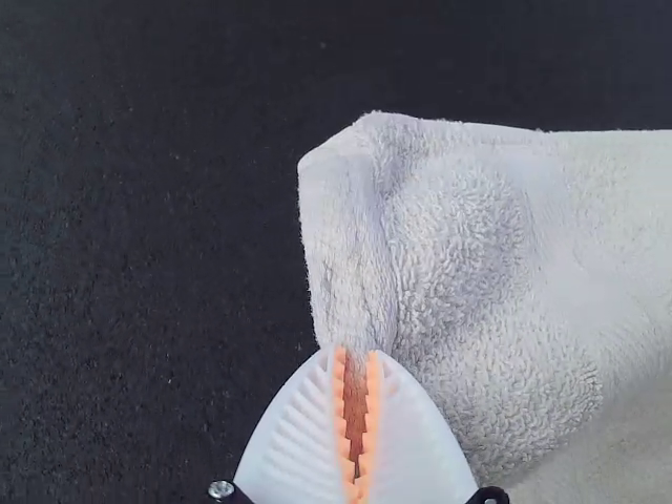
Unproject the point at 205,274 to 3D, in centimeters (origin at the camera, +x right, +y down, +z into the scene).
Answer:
(-5.1, 0.4, 18.5)

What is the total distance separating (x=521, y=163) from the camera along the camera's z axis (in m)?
0.165

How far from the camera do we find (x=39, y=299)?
173mm

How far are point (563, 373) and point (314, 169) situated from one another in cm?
8.6

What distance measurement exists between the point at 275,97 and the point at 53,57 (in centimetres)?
10.3

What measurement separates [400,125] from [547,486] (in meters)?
0.110

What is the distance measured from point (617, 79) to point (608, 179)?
0.099 m

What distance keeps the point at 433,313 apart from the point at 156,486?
106 mm

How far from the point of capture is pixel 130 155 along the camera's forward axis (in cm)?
19.1

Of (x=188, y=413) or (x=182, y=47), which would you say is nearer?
(x=188, y=413)

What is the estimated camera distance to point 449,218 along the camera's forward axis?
15.0 centimetres

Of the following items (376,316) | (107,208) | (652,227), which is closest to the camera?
(376,316)

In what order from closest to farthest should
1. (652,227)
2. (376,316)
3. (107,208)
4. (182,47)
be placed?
(376,316) → (652,227) → (107,208) → (182,47)

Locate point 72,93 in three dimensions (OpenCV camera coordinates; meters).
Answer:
(-0.115, -0.067, 0.194)

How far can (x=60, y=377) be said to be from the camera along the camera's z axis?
168 millimetres

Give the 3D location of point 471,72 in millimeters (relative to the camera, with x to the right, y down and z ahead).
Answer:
(44, -77, 220)

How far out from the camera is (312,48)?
0.696 feet

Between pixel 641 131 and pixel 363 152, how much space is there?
0.371 feet

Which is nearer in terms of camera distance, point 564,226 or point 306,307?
point 564,226

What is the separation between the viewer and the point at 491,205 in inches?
6.09

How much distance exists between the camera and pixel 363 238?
0.144 metres

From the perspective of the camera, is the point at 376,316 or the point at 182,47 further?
the point at 182,47

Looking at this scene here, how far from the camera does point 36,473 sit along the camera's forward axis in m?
0.157
